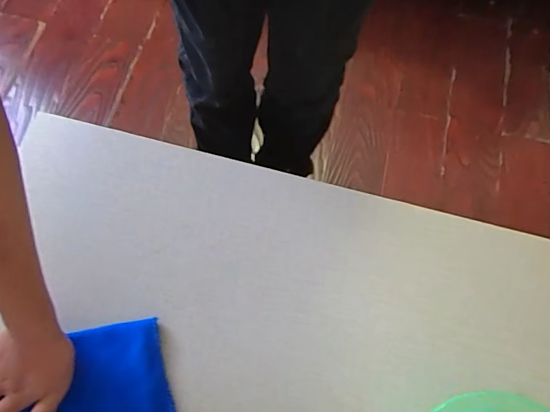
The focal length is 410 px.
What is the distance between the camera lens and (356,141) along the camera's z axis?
1136mm

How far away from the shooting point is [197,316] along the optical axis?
45.8cm

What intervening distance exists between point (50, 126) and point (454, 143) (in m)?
1.016

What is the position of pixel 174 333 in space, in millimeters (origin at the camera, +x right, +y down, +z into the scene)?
(-113, 143, 443)

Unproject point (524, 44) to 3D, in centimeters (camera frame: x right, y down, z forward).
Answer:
(73.8, -47.5, 133.7)

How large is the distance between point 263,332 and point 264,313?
0.070 ft

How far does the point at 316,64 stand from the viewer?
0.584 meters

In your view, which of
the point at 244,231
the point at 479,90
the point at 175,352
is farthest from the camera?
the point at 479,90

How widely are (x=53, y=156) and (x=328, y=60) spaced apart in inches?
15.59

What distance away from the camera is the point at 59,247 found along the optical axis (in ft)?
1.516

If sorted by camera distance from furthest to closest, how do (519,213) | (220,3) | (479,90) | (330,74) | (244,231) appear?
1. (479,90)
2. (519,213)
3. (330,74)
4. (220,3)
5. (244,231)

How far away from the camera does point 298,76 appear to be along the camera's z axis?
0.606m

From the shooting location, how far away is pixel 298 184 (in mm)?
520

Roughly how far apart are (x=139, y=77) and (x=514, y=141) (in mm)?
1042

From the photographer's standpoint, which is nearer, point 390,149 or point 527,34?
point 390,149

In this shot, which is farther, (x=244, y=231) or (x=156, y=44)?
(x=156, y=44)

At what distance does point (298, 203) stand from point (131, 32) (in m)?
0.960

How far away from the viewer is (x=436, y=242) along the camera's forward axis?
1.693 ft

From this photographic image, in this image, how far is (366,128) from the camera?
1.155 meters

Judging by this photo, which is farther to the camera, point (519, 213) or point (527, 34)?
point (527, 34)

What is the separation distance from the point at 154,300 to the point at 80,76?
92.4cm

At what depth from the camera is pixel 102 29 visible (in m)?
1.216

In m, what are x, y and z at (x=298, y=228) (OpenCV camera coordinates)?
(0.028, 0.029, 0.509)
